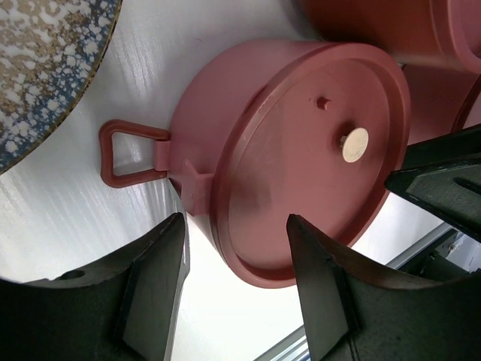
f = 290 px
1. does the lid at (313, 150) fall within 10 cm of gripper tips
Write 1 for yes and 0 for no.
1
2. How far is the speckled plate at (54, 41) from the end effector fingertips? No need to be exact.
11 cm
